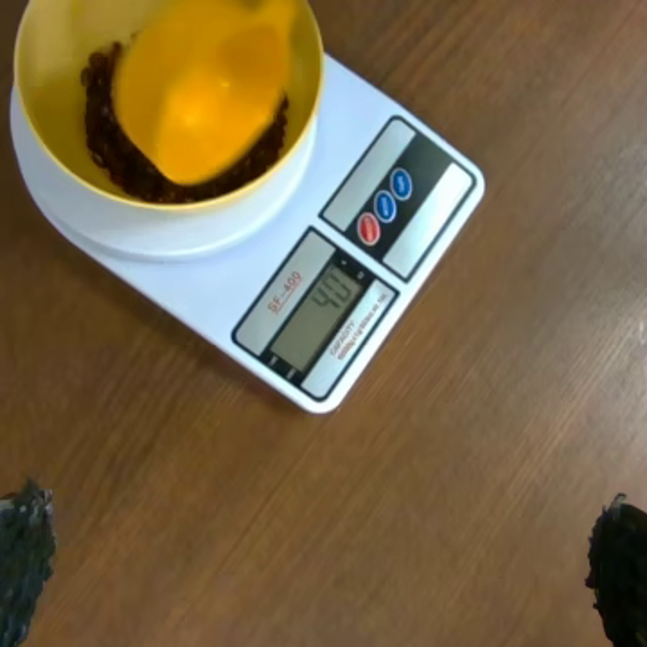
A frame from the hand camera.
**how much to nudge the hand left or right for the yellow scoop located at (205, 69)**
5.1 cm to the left

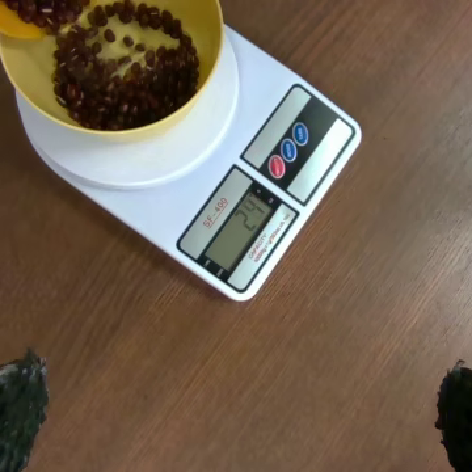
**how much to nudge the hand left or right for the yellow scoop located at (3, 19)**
12.7 cm to the left

